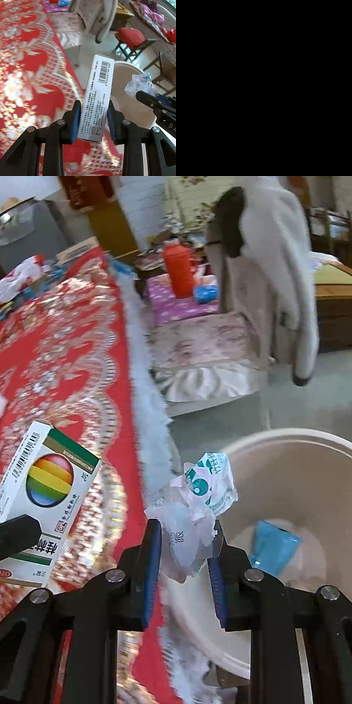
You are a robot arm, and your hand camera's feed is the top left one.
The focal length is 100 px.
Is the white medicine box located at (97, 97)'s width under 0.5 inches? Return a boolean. false
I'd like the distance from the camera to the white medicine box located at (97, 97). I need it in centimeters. about 10.3 centimeters
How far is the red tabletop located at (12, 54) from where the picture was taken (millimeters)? about 191 millimeters
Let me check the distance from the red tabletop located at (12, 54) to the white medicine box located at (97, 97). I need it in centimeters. about 24.0 centimeters
